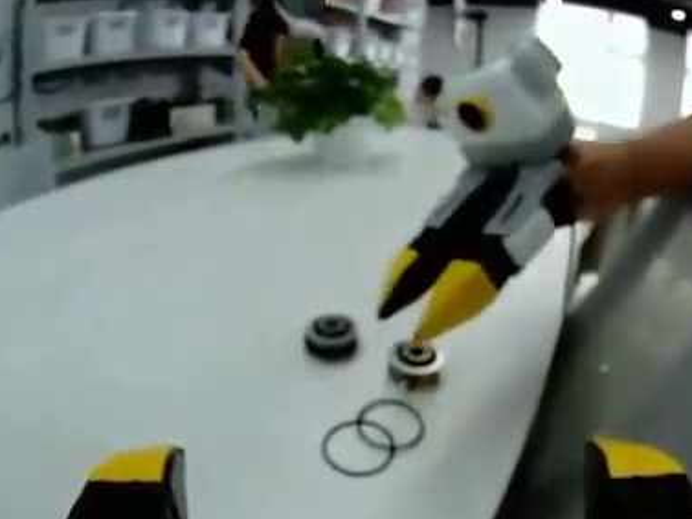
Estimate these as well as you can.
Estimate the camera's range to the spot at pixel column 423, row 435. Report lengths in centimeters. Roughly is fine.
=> 23 cm.
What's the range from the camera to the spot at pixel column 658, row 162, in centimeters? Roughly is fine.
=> 23 cm.
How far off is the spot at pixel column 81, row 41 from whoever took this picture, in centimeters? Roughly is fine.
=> 147 cm.
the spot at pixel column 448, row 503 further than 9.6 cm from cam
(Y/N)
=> Y.
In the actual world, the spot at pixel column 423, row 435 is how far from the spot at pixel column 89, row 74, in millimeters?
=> 2786 mm.
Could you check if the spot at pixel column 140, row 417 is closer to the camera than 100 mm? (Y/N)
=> N.
